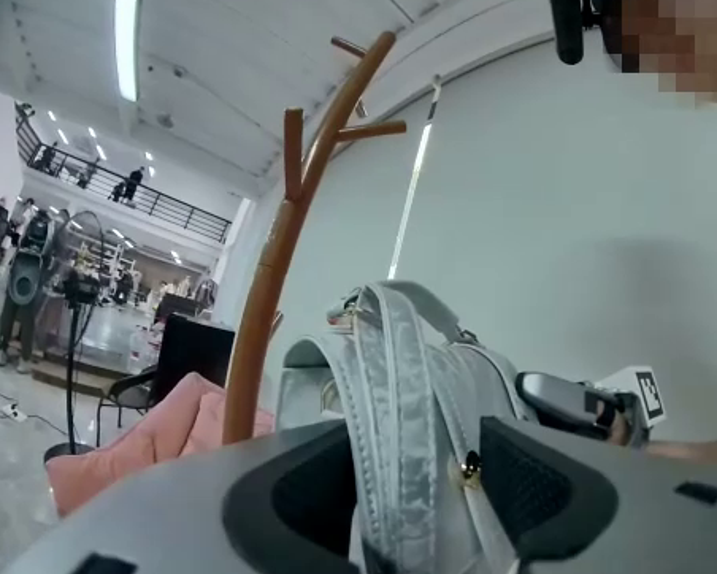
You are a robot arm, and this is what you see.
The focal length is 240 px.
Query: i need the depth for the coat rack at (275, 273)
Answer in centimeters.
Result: 24.3
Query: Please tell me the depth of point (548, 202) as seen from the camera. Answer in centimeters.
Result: 47.5
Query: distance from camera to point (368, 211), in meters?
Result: 1.173
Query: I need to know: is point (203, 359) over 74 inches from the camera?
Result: no
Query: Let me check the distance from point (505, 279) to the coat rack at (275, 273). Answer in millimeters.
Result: 514
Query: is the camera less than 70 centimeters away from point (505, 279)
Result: yes
